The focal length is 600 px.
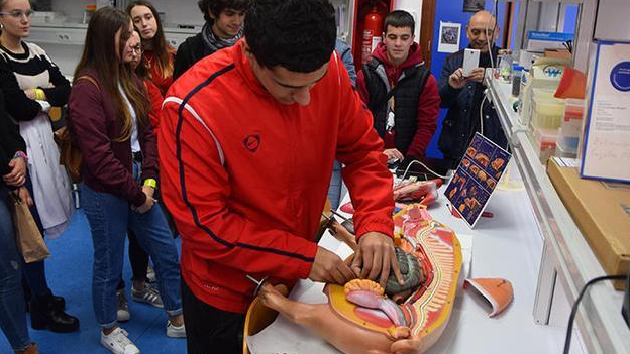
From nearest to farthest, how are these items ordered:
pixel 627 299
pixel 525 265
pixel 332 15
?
pixel 627 299, pixel 332 15, pixel 525 265

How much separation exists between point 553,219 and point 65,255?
371 centimetres

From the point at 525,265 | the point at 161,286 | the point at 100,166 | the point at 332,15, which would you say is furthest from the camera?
the point at 161,286

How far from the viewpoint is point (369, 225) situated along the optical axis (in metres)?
1.65

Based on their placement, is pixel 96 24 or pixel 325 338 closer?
pixel 325 338

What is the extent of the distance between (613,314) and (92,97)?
238cm

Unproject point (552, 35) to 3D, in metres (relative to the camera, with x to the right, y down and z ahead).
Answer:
(1.12, -0.67, 2.87)

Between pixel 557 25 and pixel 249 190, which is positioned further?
pixel 557 25

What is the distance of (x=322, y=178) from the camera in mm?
1678

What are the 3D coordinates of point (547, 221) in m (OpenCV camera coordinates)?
(0.45, 0.08, 1.17)

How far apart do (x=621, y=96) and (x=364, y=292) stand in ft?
2.27

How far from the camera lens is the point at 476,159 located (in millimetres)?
2259

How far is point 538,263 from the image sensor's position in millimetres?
1983

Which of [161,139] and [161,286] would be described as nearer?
[161,139]

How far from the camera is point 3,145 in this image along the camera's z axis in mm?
2616

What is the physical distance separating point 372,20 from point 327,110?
4.10 m

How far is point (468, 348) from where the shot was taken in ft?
4.85

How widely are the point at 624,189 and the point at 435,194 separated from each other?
1.40 meters

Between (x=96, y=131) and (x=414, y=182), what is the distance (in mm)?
1438

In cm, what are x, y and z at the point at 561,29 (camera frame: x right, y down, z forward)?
(154, -92, 380)

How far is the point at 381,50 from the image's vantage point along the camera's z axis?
3.68 meters

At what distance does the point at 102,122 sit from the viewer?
8.86 ft

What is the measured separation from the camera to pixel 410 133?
3.79 metres
